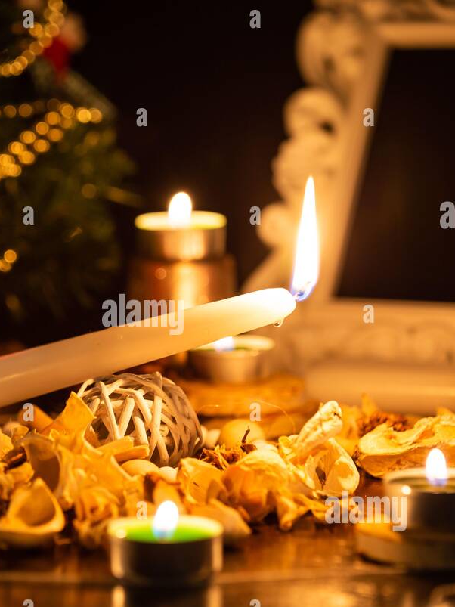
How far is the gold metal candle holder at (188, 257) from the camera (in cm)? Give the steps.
Opposite edges: (184, 192), (184, 307)
True span ≈ 5.7 cm
Span in pixels = 307 − 192 = 115 px
Focal length ≈ 2510 px
Depth = focal length × true span / span in pixels = 2510 × 5.7 / 115 = 124.4 cm
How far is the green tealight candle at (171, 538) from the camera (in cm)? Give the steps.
Opposite edges: (108, 544), (222, 544)
True span ≈ 4.1 cm
Span in pixels = 222 − 108 = 114 px
Depth = focal length × true span / span in pixels = 2510 × 4.1 / 114 = 90.3 cm
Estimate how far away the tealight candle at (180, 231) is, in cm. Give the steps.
Opposite edges: (134, 223), (226, 223)
True span ≈ 4.6 cm
Span in pixels = 226 − 134 = 92 px
Depth = focal length × true span / span in pixels = 2510 × 4.6 / 92 = 125.5 cm
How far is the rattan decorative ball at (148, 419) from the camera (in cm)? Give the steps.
Opposite edges: (90, 431), (203, 432)
True span ≈ 4.6 cm
Span in pixels = √((203 − 90)² + (432 − 431)²) = 113 px
Depth = focal length × true span / span in pixels = 2510 × 4.6 / 113 = 102.2 cm
